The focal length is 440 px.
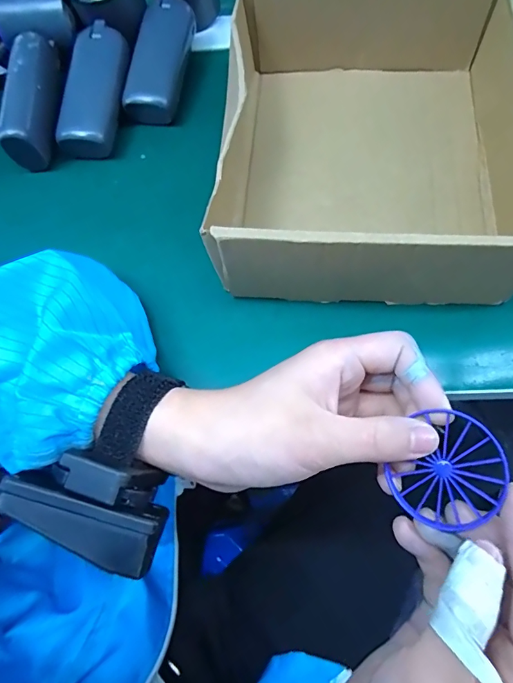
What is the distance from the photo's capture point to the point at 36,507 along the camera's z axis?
0.645 feet

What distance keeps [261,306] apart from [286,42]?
21.1cm

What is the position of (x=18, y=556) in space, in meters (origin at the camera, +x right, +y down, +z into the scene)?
(-0.203, 0.184, 0.398)

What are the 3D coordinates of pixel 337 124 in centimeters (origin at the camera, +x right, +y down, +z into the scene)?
(6.3, -16.6, 32.4)

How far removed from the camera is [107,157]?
0.33 metres

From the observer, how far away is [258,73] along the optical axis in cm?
34.5

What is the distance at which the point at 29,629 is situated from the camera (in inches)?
11.92

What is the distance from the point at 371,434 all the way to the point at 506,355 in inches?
5.14

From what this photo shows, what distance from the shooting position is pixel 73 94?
1.054 feet

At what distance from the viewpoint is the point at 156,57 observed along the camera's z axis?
0.33m

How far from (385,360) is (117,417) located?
0.13m

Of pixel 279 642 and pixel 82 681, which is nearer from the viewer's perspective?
pixel 82 681

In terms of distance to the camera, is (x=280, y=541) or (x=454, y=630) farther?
(x=280, y=541)

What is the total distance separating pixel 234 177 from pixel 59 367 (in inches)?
6.96

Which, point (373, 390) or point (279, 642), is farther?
point (279, 642)

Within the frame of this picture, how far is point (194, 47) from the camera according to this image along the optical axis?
36.0cm

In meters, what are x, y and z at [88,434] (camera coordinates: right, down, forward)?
(-0.078, 0.043, 0.213)

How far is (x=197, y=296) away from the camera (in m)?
0.29

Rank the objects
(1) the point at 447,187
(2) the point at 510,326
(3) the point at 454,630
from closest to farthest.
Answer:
(3) the point at 454,630
(2) the point at 510,326
(1) the point at 447,187

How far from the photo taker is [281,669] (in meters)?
0.34

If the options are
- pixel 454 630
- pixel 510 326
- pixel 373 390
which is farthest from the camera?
pixel 510 326

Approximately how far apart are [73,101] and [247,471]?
29.2cm

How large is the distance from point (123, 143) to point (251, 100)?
104 mm
